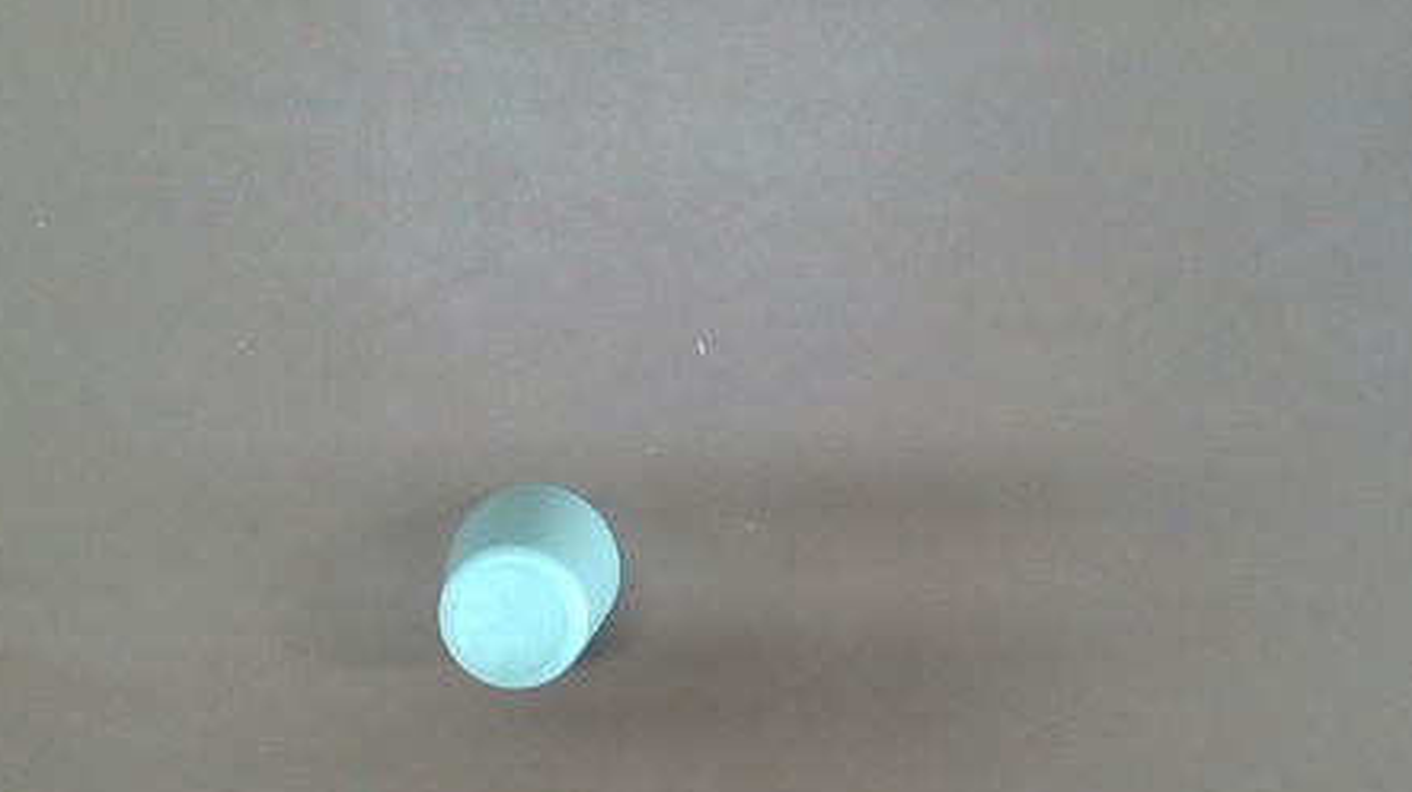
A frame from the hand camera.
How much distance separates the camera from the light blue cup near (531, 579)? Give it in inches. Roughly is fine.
18 in
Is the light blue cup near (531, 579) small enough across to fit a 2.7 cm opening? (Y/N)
N
